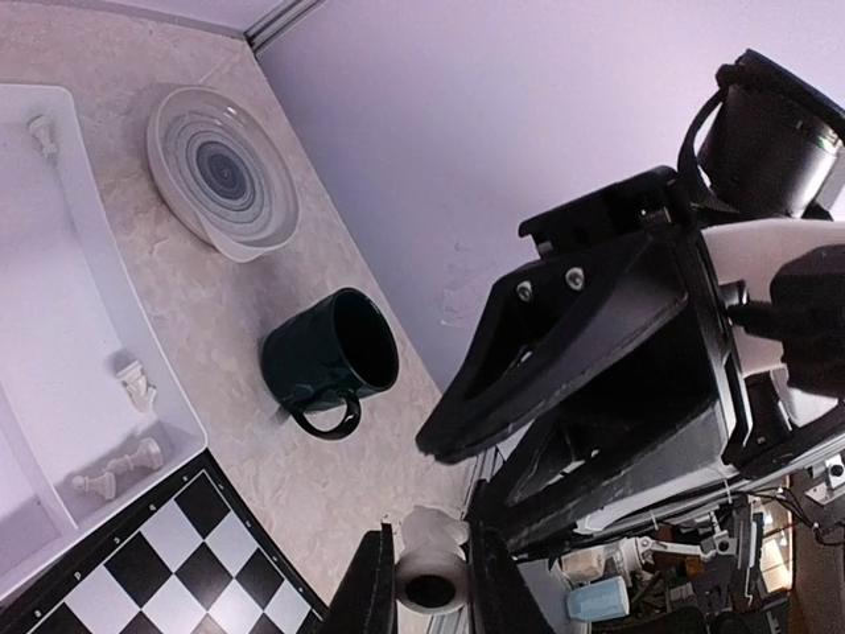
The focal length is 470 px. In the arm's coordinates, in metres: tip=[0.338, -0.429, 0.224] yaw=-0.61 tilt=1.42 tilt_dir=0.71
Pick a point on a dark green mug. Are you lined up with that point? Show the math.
Dark green mug: pixel (330, 357)
Where the gripper would land if lowered straight down: (95, 582)
Offset right in the image ≈ 0.087 m
Offset up in the image ≈ 0.195 m
Image right, in the arm's axes = (cos(yaw), sin(yaw)) = (cos(-0.61), sin(-0.61)) = (0.820, -0.573)
Image up, in the arm's axes = (-sin(yaw), cos(yaw)) = (0.573, 0.820)
Move = offset right * image right + offset up * image up = 0.087 * (0.820, -0.573) + 0.195 * (0.573, 0.820) = (0.183, 0.110) m
New position = tip + move = (0.338, -0.429) + (0.183, 0.110) = (0.521, -0.319) m
Distance to move = sqrt(0.183^2 + 0.110^2) = 0.214 m
Lined up (within 0.02 m)? 0.214 >= 0.02, so no
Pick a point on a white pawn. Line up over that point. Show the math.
White pawn: pixel (103, 485)
Where the gripper would land if lowered straight down: (95, 582)
Offset right in the image ≈ -0.011 m
Offset up in the image ≈ 0.054 m
Image right, in the arm's axes = (cos(yaw), sin(yaw)) = (cos(-0.61), sin(-0.61)) = (0.820, -0.573)
Image up, in the arm's axes = (-sin(yaw), cos(yaw)) = (0.573, 0.820)
Move = offset right * image right + offset up * image up = -0.011 * (0.820, -0.573) + 0.054 * (0.573, 0.820) = (0.022, 0.051) m
New position = tip + move = (0.338, -0.429) + (0.022, 0.051) = (0.360, -0.378) m
Distance to move = sqrt(0.022^2 + 0.051^2) = 0.056 m
Lined up before the move (within 0.02 m)? 0.056 >= 0.02, so no
